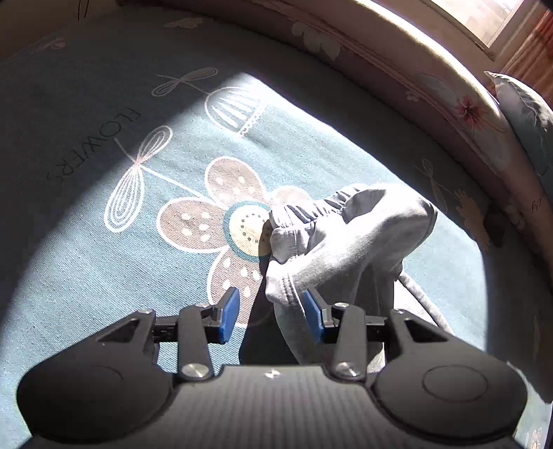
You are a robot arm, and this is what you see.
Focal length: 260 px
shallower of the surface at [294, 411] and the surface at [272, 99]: surface at [294, 411]
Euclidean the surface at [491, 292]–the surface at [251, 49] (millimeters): 640
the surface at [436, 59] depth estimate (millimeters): 399
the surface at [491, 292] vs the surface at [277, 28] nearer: surface at [491, 292]
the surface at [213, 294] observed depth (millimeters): 189
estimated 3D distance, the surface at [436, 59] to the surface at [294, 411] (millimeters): 630
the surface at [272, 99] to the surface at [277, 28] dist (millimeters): 304
